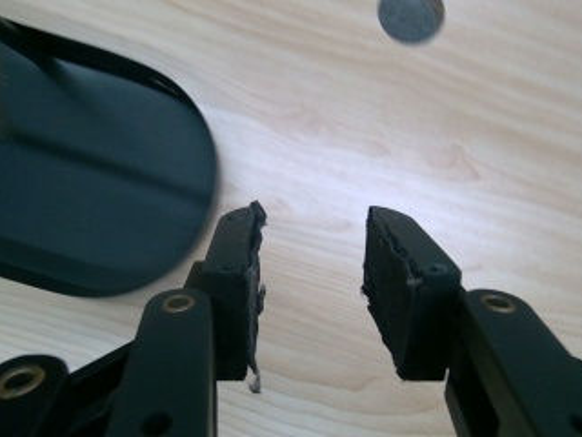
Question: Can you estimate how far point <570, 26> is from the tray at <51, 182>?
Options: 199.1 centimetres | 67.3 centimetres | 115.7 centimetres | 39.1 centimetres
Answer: 39.1 centimetres

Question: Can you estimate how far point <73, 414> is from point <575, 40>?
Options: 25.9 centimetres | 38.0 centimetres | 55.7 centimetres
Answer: 38.0 centimetres

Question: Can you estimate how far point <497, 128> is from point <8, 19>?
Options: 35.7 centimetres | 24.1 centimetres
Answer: 35.7 centimetres

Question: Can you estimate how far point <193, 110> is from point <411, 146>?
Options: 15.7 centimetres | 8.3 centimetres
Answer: 15.7 centimetres

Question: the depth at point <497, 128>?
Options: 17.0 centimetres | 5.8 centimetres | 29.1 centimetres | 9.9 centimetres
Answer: 29.1 centimetres

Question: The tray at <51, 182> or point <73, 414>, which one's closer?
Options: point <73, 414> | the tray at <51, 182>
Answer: point <73, 414>

